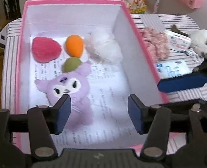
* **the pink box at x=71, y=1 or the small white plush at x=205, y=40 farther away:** the small white plush
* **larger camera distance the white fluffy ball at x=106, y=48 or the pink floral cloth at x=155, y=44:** the pink floral cloth
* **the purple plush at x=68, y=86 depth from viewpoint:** 30.9 centimetres
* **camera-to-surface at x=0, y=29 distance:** 118.1 centimetres
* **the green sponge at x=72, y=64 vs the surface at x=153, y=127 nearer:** the surface at x=153, y=127
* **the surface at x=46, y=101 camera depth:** 32.9 centimetres
